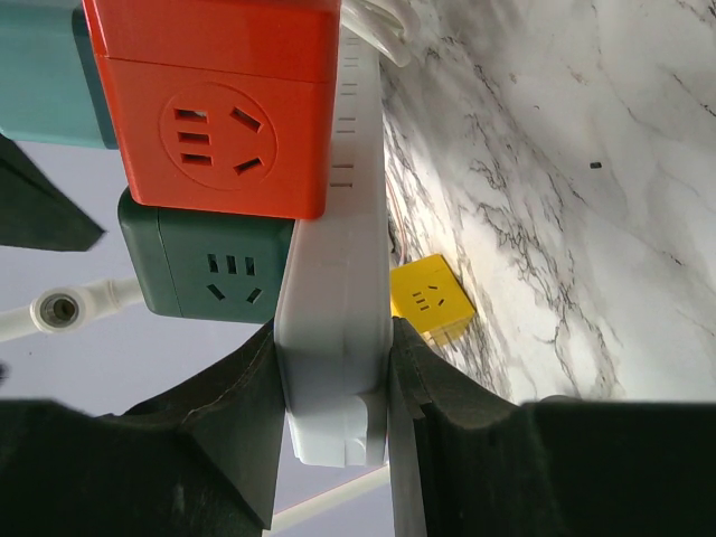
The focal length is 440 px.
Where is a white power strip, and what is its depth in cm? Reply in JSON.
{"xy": [333, 327], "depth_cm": 11.0}
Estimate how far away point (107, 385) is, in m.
0.676
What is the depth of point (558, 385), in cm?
26.9
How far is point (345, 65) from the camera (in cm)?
23.6
